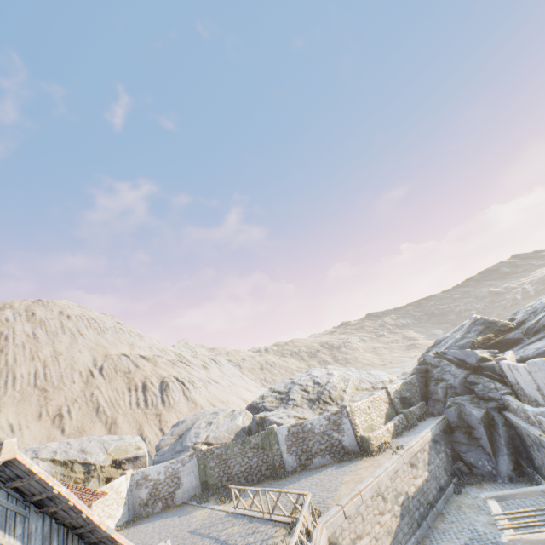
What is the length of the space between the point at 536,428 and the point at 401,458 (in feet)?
23.0

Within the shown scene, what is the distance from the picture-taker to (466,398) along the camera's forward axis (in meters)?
20.4

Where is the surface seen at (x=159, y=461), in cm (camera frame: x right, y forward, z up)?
(-992, 2397, -1659)

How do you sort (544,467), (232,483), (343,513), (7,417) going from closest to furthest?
(343,513), (544,467), (232,483), (7,417)

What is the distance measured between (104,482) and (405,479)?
22.7 meters

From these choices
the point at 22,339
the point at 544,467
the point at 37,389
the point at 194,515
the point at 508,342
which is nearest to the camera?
the point at 544,467

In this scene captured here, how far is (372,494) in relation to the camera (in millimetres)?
13609

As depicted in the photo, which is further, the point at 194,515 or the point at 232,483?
the point at 232,483

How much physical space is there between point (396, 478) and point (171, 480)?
16.8 m

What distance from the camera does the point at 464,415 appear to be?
65.1 ft

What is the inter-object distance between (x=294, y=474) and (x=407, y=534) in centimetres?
758

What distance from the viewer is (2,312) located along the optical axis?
222 ft

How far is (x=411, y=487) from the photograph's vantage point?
612 inches

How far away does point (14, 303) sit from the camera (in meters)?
74.3

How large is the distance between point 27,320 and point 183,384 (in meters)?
44.8

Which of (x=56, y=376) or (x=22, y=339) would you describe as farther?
(x=22, y=339)

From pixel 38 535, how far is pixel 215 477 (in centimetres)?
1871

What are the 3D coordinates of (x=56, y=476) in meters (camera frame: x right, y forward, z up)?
(-16.78, 21.19, -15.86)

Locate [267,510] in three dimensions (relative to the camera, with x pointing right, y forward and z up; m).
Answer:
(-0.25, 14.62, -12.77)

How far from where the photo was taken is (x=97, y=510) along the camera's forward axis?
1845cm

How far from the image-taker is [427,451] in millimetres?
17969

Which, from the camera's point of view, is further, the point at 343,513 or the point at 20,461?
the point at 343,513

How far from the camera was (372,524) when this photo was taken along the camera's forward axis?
12875 mm
